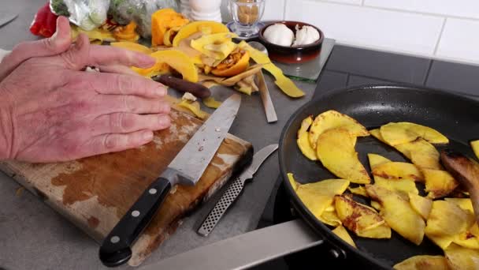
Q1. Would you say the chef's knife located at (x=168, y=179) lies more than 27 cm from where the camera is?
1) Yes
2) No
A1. 1

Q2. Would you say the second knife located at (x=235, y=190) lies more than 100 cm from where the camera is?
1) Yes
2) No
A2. 2

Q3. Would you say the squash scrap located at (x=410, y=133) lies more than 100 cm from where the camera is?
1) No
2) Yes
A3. 1

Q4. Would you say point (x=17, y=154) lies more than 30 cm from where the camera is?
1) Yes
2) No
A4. 1

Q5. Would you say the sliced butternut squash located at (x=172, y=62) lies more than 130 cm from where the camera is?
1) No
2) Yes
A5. 1

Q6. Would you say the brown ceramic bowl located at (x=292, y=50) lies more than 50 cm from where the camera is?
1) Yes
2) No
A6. 1

